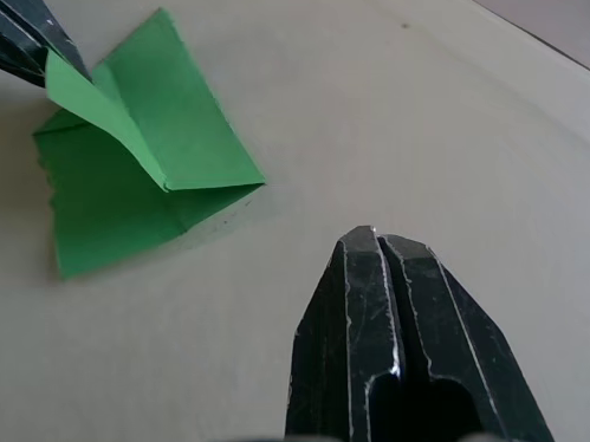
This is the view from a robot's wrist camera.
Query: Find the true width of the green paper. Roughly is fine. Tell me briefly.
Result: The green paper is roughly 0.07 m across.
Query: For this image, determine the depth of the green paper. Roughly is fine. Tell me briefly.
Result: Looking through the camera, the green paper is about 0.19 m away.
